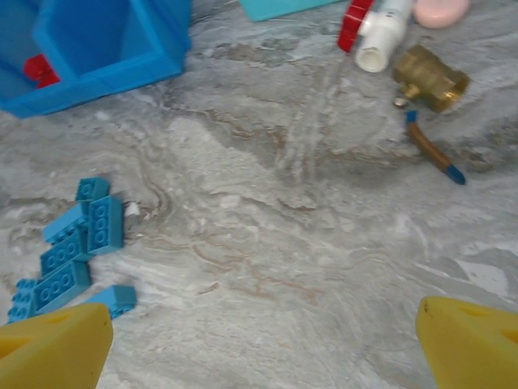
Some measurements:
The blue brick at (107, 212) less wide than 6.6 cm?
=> yep
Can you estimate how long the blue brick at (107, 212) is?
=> roughly 6.8 cm
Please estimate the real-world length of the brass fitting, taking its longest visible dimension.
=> roughly 6.3 cm
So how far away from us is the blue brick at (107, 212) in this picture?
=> roughly 37.4 cm
